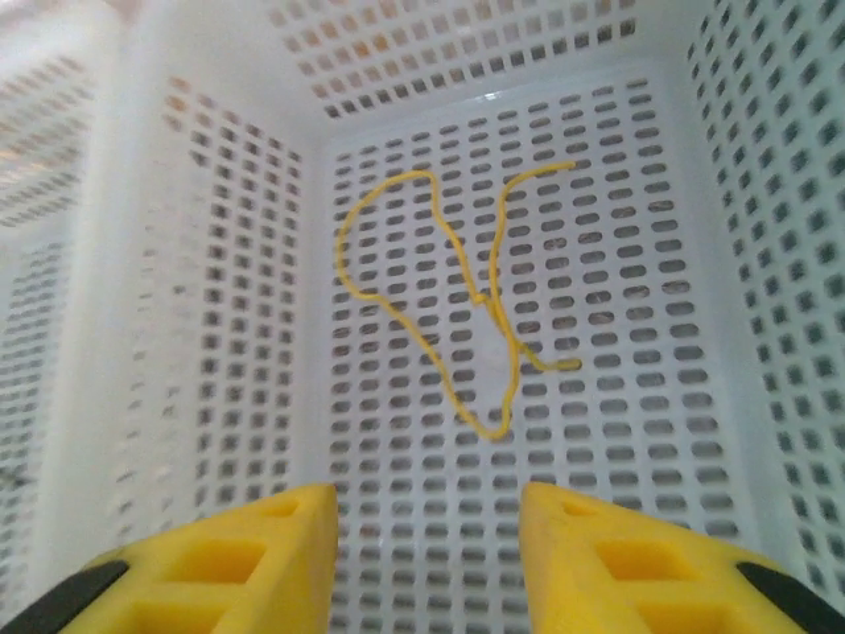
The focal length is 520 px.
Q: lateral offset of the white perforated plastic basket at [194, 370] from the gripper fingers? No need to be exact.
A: 10cm to the left.
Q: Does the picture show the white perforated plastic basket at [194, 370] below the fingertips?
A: No.
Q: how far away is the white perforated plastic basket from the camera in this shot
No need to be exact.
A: 21cm.
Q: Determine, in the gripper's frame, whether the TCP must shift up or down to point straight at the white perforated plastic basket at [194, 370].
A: Down.
